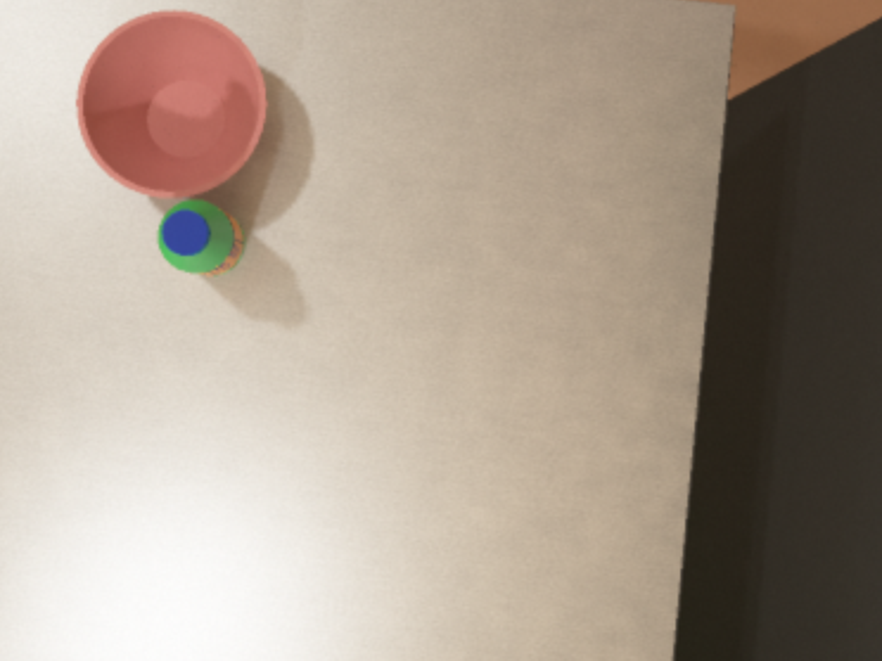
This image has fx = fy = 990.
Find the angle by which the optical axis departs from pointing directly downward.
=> 5°
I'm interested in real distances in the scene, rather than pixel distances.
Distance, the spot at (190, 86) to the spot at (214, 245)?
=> 167 millimeters
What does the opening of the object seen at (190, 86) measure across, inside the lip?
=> 127 millimeters
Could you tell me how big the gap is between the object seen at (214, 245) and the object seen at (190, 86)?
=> 6 millimeters
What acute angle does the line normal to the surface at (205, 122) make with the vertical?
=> 0°
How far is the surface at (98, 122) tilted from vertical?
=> 24°
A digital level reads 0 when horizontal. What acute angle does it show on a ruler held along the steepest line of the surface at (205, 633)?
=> 0°
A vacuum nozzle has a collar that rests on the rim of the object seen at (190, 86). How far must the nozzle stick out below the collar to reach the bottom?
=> 61 millimeters
